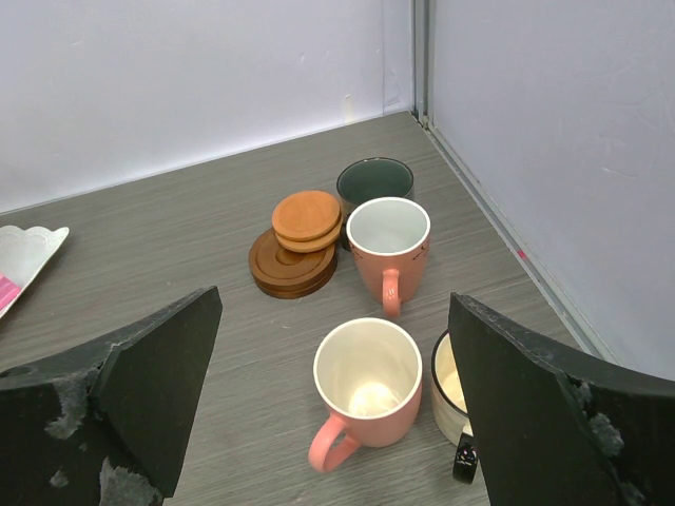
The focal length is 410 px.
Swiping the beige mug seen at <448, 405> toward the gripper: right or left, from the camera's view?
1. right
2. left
2
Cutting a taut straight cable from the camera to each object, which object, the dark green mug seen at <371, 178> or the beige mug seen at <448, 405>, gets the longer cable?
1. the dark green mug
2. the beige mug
1
